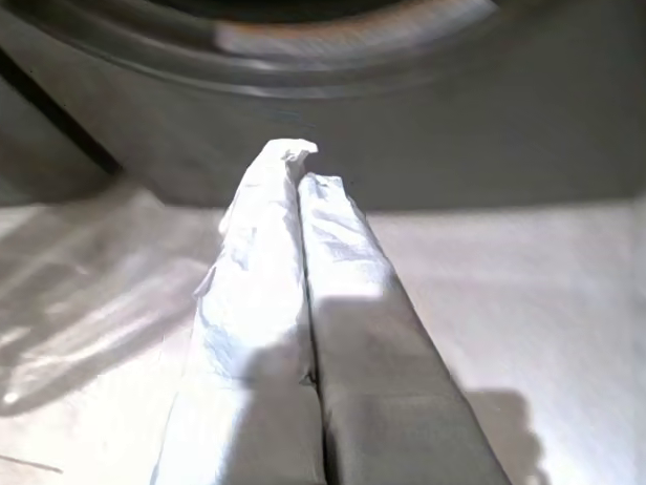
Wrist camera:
So which is further, point [626, 198] or point [304, 28]?
=> point [626, 198]
What's the range from the camera to point [579, 321] (cm)? Round it.
=> 80 cm
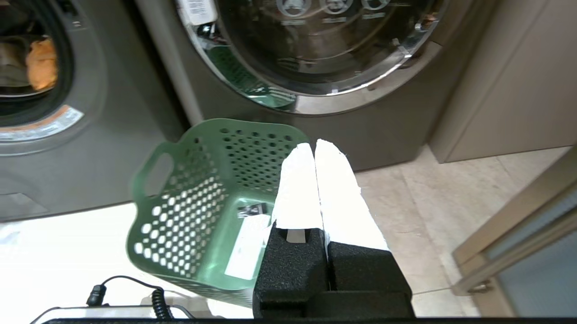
So which is further, the metal door-frame rail at [533, 245] or point [48, 24]?
=> point [48, 24]
What's the range from the camera to point [79, 217] (cm)? Round it.
=> 90 cm
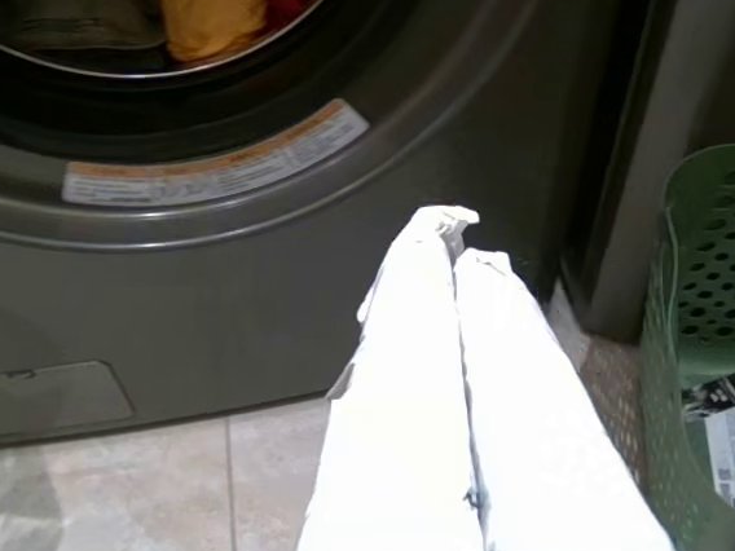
So which is further, point [318, 353] or point [623, 129]?
=> point [318, 353]
What's the range from the camera to point [263, 371] (cm)? Round it.
=> 86 cm
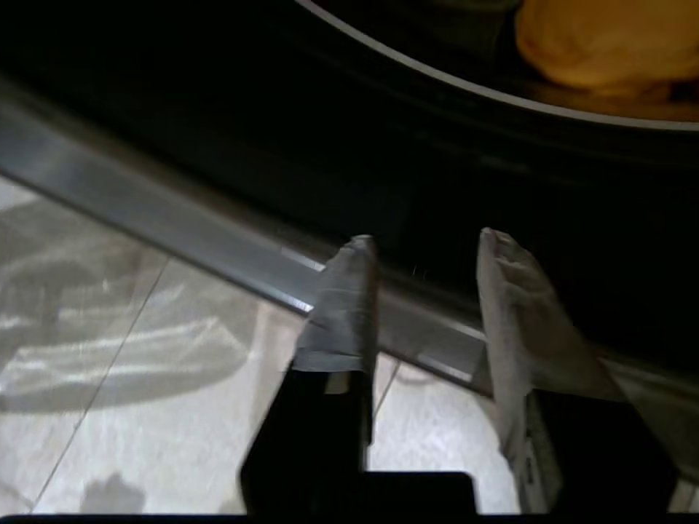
So which is further, the yellow-orange garment at [619, 36] or point [253, 325]?
=> point [253, 325]
What's the range from the camera to point [98, 487] (cm)? Round it.
=> 60 cm
